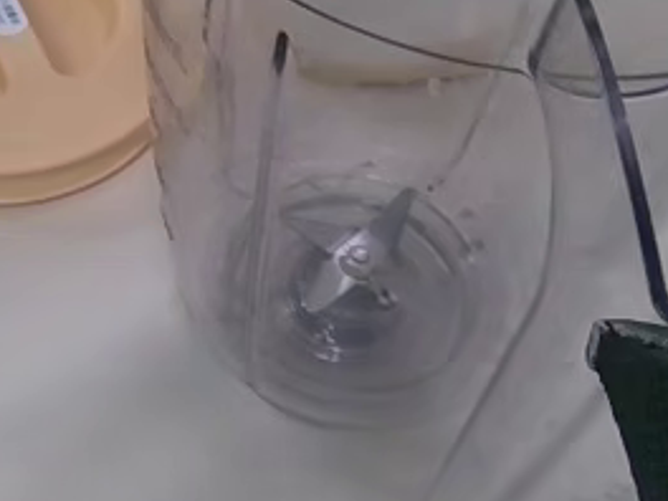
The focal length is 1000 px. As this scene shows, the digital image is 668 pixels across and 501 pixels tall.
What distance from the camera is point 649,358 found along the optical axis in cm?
9.9

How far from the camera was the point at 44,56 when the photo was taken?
322mm

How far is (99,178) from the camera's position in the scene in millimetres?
321

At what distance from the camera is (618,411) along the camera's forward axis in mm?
104

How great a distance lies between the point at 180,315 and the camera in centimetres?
30.0
